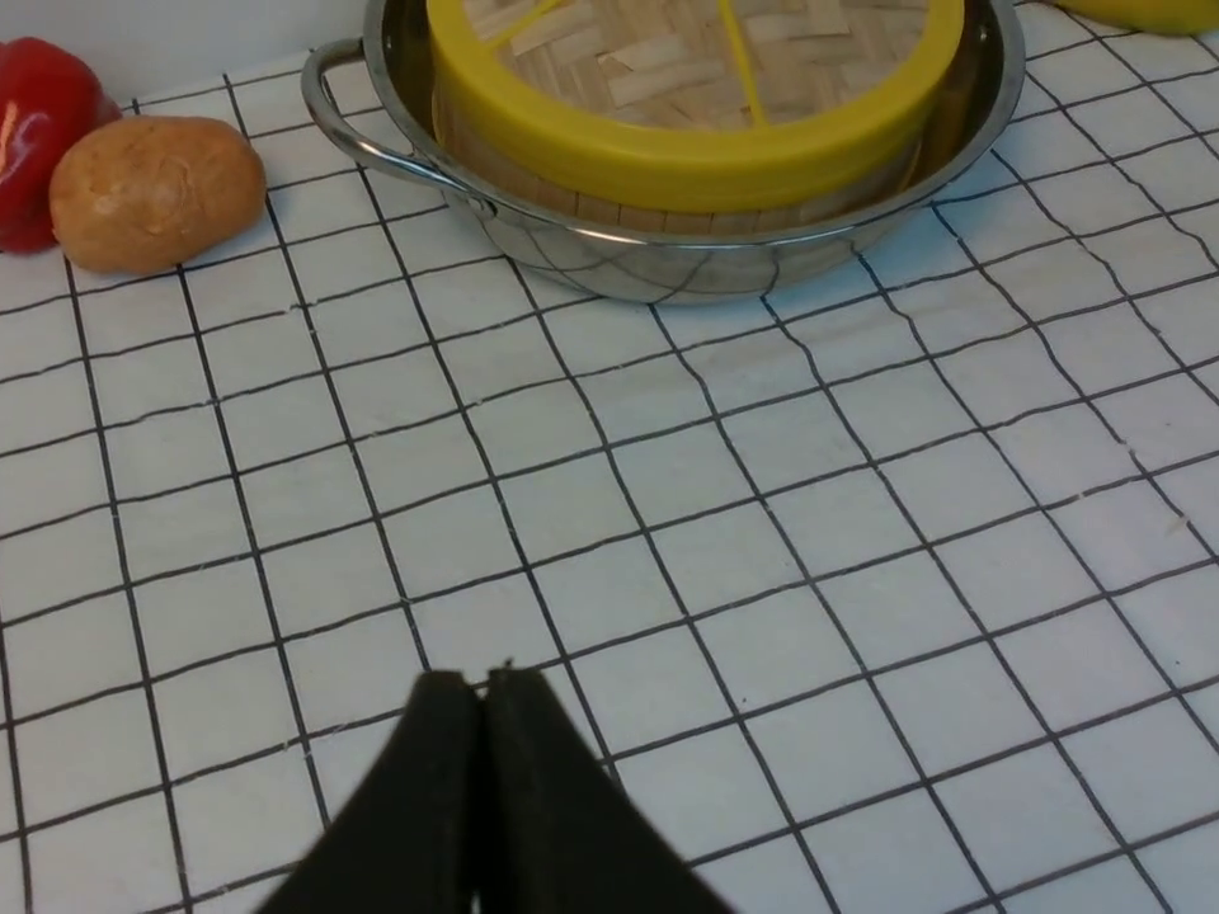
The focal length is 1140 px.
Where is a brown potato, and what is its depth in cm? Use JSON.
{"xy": [161, 175], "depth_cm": 46.9}
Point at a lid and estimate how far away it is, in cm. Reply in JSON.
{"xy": [702, 105], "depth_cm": 42.4}
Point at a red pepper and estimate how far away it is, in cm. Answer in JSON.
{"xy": [20, 99], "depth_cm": 48.0}
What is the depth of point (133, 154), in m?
0.468
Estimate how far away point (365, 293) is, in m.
0.497
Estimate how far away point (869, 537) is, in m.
0.420
